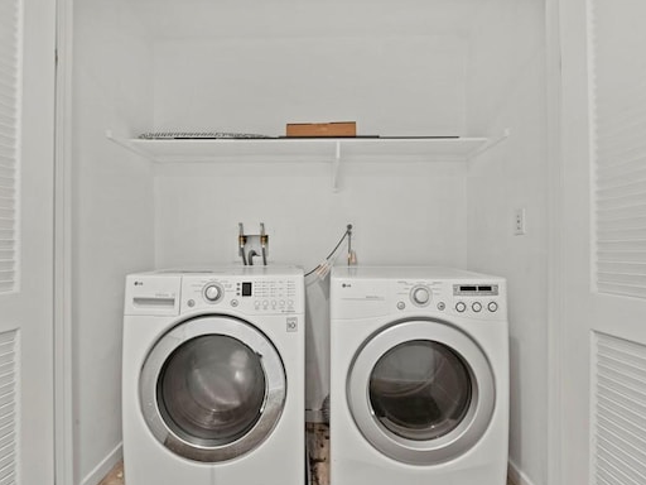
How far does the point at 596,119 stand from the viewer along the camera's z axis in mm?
1171

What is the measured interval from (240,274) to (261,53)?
147cm

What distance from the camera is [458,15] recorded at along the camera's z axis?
81.5 inches

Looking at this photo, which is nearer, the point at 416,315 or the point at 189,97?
the point at 416,315

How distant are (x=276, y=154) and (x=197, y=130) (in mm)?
507

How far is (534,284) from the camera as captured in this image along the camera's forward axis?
156cm

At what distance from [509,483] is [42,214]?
2.10m

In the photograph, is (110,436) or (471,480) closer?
(471,480)

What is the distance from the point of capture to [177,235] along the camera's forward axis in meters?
2.27

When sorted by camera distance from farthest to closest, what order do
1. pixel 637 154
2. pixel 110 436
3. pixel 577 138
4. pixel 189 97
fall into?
pixel 189 97, pixel 110 436, pixel 577 138, pixel 637 154

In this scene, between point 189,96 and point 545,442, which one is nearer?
point 545,442

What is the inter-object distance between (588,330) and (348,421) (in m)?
0.82

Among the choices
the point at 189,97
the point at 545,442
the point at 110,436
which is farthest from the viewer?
the point at 189,97

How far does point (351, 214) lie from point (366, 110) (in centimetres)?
62

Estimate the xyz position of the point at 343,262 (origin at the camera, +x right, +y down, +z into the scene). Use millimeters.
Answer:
(119, 114, 2288)

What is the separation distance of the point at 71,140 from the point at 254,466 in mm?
1356

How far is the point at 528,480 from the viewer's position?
158cm

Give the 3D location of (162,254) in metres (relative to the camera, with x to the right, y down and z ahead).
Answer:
(-0.94, 0.07, 2.26)

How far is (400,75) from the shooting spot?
90.5 inches

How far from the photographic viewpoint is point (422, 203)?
2293mm

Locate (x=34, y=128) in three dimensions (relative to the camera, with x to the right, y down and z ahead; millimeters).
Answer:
(-892, -353, 1194)

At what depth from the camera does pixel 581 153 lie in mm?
1210

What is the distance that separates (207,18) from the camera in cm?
209
